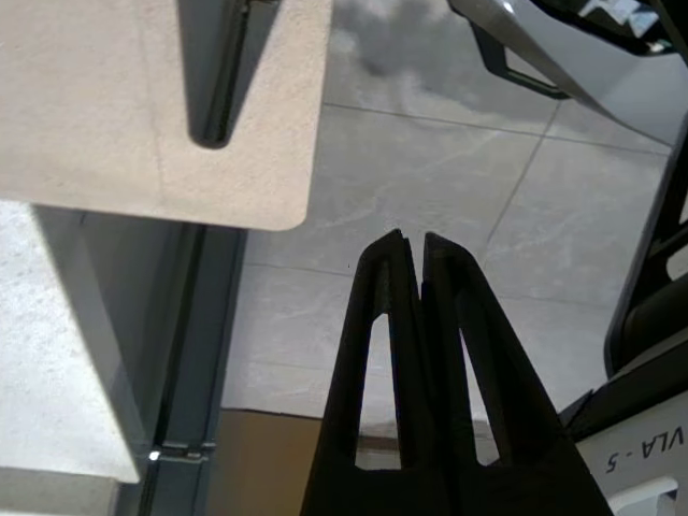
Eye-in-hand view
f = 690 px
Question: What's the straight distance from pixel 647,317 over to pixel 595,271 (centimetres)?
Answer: Somewhere around 131.5 centimetres.

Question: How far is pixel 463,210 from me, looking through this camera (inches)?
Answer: 63.9 inches.

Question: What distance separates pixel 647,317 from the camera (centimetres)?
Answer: That's 50.2 centimetres.

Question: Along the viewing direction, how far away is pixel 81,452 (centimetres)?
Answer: It's about 61.4 centimetres away.

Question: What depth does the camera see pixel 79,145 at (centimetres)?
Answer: About 27.3 centimetres from the camera.

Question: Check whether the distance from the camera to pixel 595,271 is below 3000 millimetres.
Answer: Yes.

